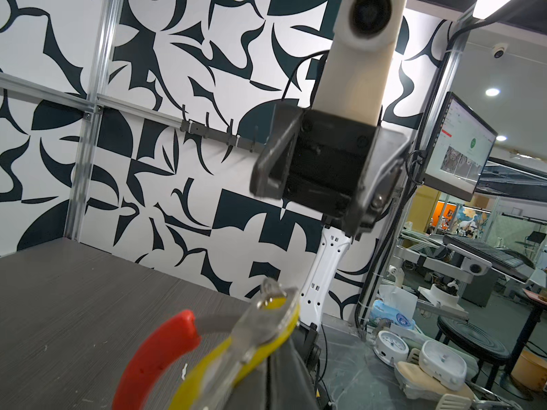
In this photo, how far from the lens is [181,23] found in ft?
2.283

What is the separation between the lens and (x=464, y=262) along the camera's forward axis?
26.59 inches

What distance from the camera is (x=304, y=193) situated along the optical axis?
18.1 cm

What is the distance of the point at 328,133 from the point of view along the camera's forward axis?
163 millimetres

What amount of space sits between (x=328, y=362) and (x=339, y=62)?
0.642 meters

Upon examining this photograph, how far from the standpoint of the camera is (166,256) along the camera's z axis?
803mm

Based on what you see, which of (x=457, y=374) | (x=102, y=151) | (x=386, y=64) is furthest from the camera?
(x=102, y=151)

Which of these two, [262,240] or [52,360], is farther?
[262,240]

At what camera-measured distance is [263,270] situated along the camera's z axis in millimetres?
789

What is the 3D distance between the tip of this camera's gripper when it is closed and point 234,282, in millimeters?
745

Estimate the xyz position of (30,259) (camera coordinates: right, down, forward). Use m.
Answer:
(-0.658, 0.136, 0.605)

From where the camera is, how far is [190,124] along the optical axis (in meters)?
0.707

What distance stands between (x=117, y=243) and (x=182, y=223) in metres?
0.256

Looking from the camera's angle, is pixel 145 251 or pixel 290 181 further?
pixel 145 251

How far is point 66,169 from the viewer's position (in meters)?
0.721

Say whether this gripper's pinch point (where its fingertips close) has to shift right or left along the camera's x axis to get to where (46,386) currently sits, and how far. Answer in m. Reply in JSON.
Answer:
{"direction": "left", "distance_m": 0.352}

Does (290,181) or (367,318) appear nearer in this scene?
(290,181)

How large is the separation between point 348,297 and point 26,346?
796 mm

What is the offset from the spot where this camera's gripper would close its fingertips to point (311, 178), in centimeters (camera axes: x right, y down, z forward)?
(3.4, -6.7, 8.6)

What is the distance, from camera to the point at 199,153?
74.7 cm

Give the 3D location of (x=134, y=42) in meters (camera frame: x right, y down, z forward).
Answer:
(-0.453, -0.495, 0.712)

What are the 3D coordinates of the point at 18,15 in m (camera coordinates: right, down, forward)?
(-0.585, -0.405, 0.491)

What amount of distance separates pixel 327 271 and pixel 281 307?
1.375 feet

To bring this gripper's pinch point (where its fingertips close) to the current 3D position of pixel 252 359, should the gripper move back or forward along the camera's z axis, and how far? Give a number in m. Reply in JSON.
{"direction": "back", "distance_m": 0.027}

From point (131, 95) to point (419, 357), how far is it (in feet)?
3.653

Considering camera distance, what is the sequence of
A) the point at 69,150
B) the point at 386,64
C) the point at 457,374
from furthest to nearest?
the point at 69,150, the point at 457,374, the point at 386,64

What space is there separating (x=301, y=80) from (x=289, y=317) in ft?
2.440
